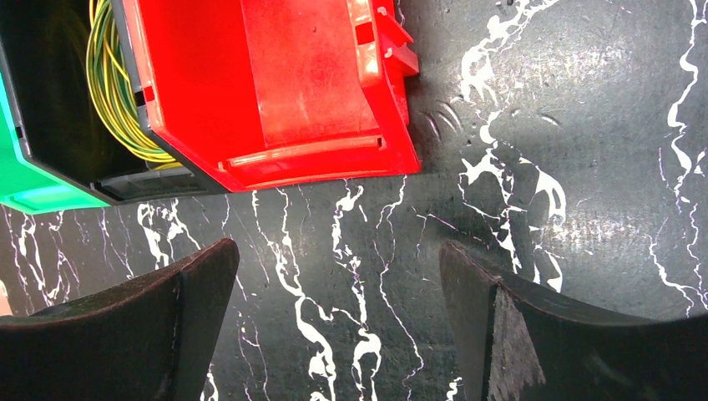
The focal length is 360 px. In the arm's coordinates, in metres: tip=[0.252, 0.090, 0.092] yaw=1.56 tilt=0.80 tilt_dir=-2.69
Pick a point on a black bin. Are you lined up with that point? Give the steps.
Black bin: pixel (51, 100)
Going straight down, the gripper lands at: (396, 211)
Gap right in the image ≈ -0.216 m
Gap up in the image ≈ 0.072 m
Image right, in the arm's axes = (cos(yaw), sin(yaw)) = (cos(1.56), sin(1.56)) = (0.011, 1.000)
Image up, in the arm's axes = (-sin(yaw), cos(yaw)) = (-1.000, 0.011)
Move = gap right × image right + gap up × image up = -0.216 × (0.011, 1.000) + 0.072 × (-1.000, 0.011) = (-0.074, -0.215) m
Target = tip + move = (0.252, 0.090) + (-0.074, -0.215) = (0.178, -0.125) m
Distance to move = √((-0.074)² + (-0.215)²) = 0.227 m
Lined up (within 0.02 m)? 0.227 ≥ 0.02, so no
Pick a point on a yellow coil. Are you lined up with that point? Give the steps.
Yellow coil: pixel (118, 92)
Going straight down, the gripper lands at: (396, 211)
Gap right in the image ≈ -0.212 m
Gap up in the image ≈ 0.081 m
Image right, in the arm's axes = (cos(yaw), sin(yaw)) = (cos(1.56), sin(1.56)) = (0.011, 1.000)
Image up, in the arm's axes = (-sin(yaw), cos(yaw)) = (-1.000, 0.011)
Move = gap right × image right + gap up × image up = -0.212 × (0.011, 1.000) + 0.081 × (-1.000, 0.011) = (-0.083, -0.211) m
Target = tip + move = (0.252, 0.090) + (-0.083, -0.211) = (0.169, -0.121) m
Distance to move = √((-0.083)² + (-0.211)²) = 0.227 m
Lined up (within 0.02 m)? 0.227 ≥ 0.02, so no
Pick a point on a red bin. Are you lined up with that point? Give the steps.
Red bin: pixel (275, 83)
Going straight down, the gripper lands at: (396, 211)
Gap right in the image ≈ -0.079 m
Gap up in the image ≈ 0.079 m
Image right, in the arm's axes = (cos(yaw), sin(yaw)) = (cos(1.56), sin(1.56)) = (0.011, 1.000)
Image up, in the arm's axes = (-sin(yaw), cos(yaw)) = (-1.000, 0.011)
Move = gap right × image right + gap up × image up = -0.079 × (0.011, 1.000) + 0.079 × (-1.000, 0.011) = (-0.080, -0.078) m
Target = tip + move = (0.252, 0.090) + (-0.080, -0.078) = (0.172, 0.012) m
Distance to move = √((-0.080)² + (-0.078)²) = 0.112 m
Lined up (within 0.02 m)? 0.112 ≥ 0.02, so no
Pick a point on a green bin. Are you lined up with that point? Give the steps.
Green bin: pixel (25, 196)
Going straight down, the gripper lands at: (396, 211)
Gap right in the image ≈ -0.306 m
Gap up in the image ≈ 0.000 m
Image right, in the arm's axes = (cos(yaw), sin(yaw)) = (cos(1.56), sin(1.56)) = (0.011, 1.000)
Image up, in the arm's axes = (-sin(yaw), cos(yaw)) = (-1.000, 0.011)
Move = gap right × image right + gap up × image up = -0.306 × (0.011, 1.000) + 0.000 × (-1.000, 0.011) = (-0.003, -0.306) m
Target = tip + move = (0.252, 0.090) + (-0.003, -0.306) = (0.249, -0.216) m
Distance to move = √((-0.003)² + (-0.306)²) = 0.306 m
Lined up (within 0.02 m)? 0.306 ≥ 0.02, so no
